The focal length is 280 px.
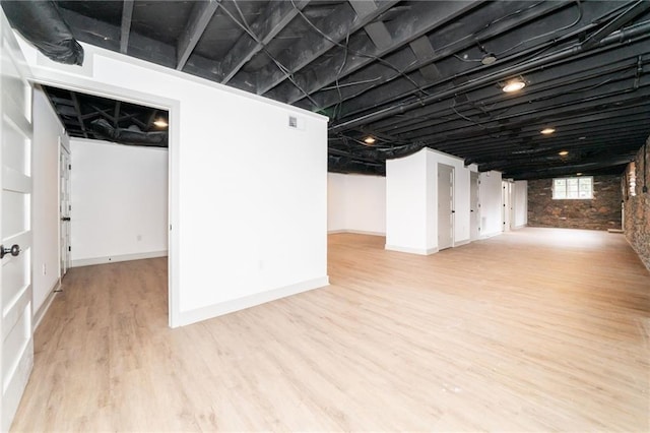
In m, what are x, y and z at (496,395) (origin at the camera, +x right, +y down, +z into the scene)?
(1.03, 1.08, 1.68)

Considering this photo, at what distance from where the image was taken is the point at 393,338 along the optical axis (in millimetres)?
2400

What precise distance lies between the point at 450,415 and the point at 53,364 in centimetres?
268

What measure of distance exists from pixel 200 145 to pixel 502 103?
3.78 metres

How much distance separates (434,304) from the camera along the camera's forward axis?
3221 millimetres

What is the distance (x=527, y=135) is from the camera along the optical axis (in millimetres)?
5359

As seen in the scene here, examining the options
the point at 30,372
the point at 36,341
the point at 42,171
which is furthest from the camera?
the point at 42,171

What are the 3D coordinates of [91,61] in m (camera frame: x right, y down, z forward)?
(-1.83, -1.22, 2.20)

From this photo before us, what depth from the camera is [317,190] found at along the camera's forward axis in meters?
3.88

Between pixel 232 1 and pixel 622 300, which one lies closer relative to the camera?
pixel 232 1

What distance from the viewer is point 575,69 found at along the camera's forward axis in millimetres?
2744

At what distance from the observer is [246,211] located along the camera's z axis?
3.13m

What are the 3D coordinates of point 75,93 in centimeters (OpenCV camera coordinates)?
(-287, -142, 322)

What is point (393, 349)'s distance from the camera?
7.32 ft

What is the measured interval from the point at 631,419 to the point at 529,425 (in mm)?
573

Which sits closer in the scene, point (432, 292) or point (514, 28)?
point (514, 28)

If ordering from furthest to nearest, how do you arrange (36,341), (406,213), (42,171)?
(406,213) > (42,171) > (36,341)

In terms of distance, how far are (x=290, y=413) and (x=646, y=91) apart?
16.1 feet

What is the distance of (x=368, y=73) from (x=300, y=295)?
271 cm

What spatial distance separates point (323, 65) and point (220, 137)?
1.31 metres

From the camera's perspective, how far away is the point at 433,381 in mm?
1818

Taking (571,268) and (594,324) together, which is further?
(571,268)

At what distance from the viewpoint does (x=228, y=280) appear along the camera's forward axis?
9.84 ft
